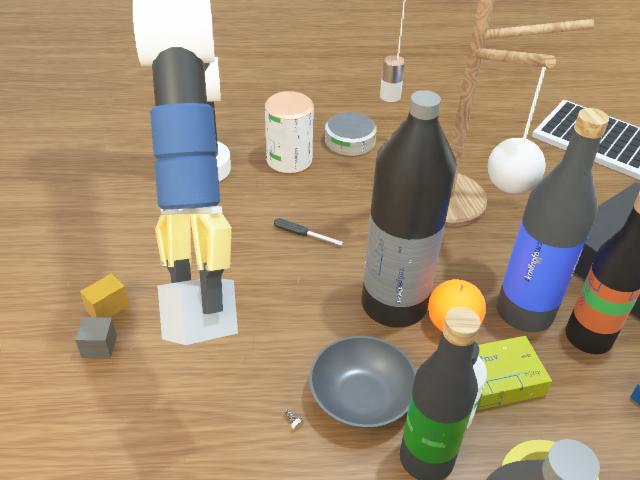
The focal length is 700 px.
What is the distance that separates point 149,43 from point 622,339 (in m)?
0.670

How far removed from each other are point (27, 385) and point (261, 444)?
28.5 cm

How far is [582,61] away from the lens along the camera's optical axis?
1399 millimetres

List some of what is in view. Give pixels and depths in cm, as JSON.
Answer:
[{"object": "battery", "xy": [392, 78], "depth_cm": 83.3}, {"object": "can", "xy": [350, 134], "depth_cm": 113.5}]

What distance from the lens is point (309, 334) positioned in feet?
2.884

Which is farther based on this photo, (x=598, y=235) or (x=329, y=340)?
(x=598, y=235)

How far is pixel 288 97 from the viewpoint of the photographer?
1.071 metres

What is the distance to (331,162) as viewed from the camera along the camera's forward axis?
3.729 feet

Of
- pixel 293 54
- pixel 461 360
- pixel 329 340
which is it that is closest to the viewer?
pixel 461 360

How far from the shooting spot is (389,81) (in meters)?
0.836

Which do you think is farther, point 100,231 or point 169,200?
point 100,231

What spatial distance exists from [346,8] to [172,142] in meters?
1.027

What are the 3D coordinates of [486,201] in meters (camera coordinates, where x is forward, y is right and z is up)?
(1.058, 0.252, 0.058)

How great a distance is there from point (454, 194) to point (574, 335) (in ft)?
0.961

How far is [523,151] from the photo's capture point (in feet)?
2.652

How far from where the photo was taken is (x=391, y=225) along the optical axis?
30.66 inches

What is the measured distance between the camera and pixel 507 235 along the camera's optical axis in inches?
40.24

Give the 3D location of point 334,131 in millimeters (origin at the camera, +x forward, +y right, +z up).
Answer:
(1139, 24, 177)
